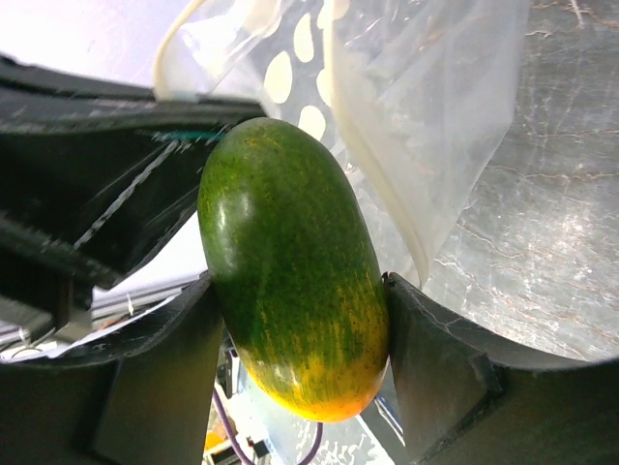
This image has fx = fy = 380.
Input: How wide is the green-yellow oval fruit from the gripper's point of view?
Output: Somewhere near 50 mm.
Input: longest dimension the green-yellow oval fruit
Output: I'd say 97 mm.
